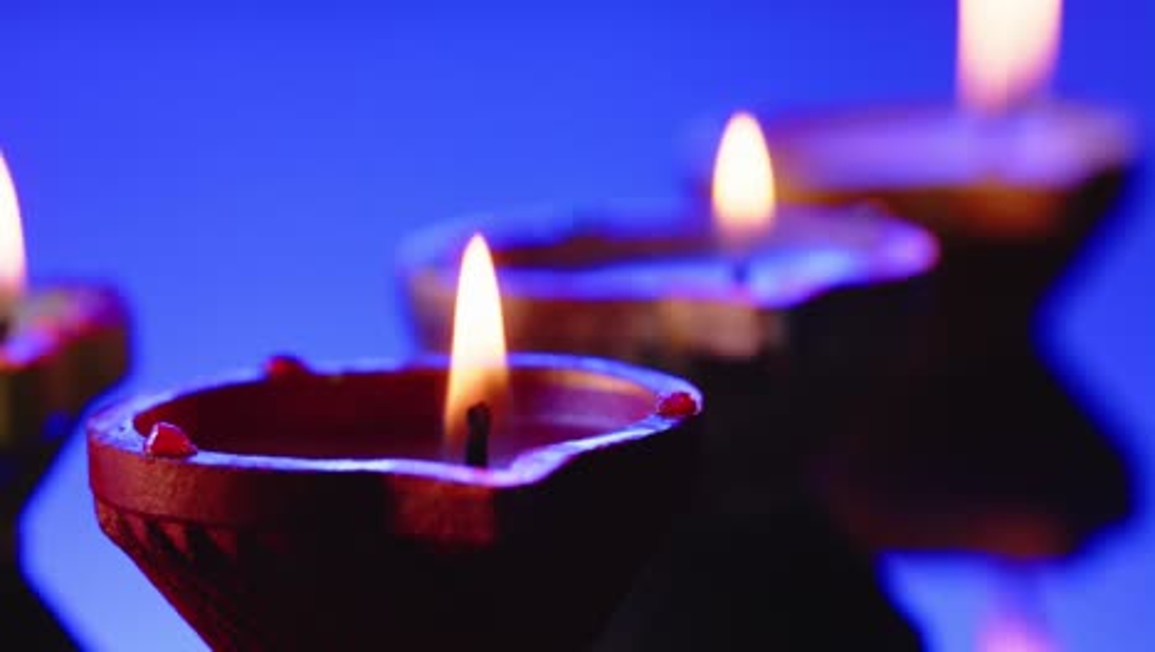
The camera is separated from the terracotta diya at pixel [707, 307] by 36.9 cm.
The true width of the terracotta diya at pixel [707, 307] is 6.8 cm.
